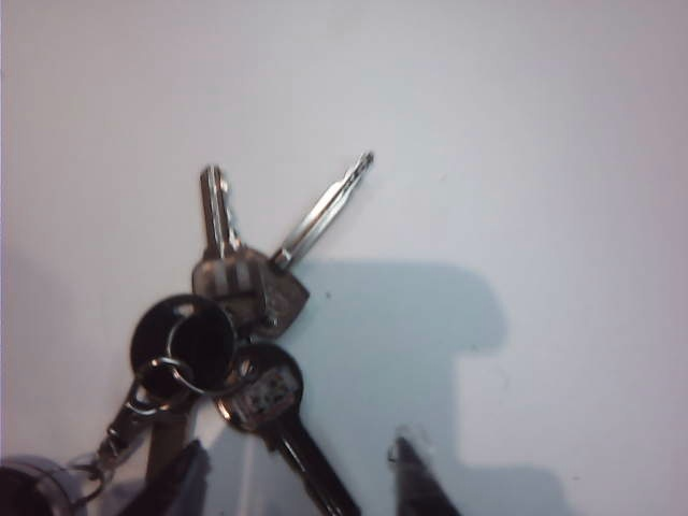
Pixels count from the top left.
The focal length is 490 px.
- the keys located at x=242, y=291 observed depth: 5.1 inches
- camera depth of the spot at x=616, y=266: 5.9 inches
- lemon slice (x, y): Not in frame
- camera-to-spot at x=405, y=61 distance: 6.4 inches
